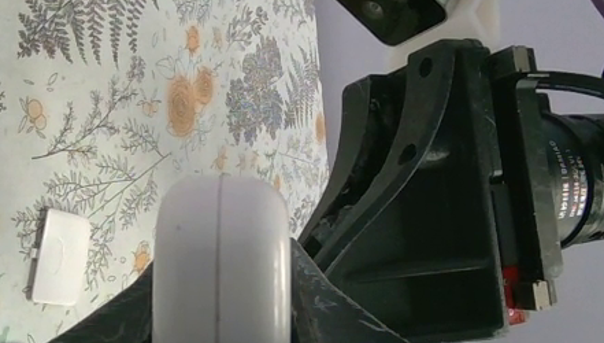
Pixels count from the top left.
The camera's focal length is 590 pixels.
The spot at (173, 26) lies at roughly 42 centimeters from the camera.
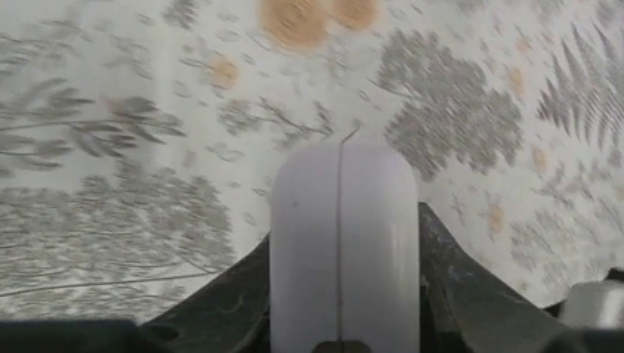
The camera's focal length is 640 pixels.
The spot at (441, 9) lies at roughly 38 centimeters from the camera.
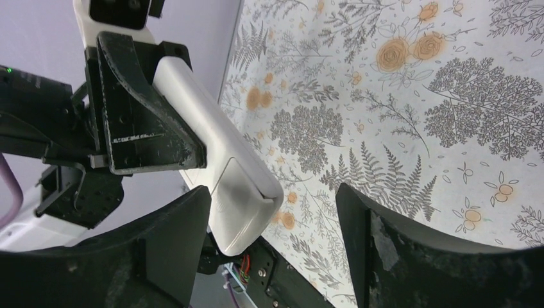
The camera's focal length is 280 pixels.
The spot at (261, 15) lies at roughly 53 centimeters from the camera.
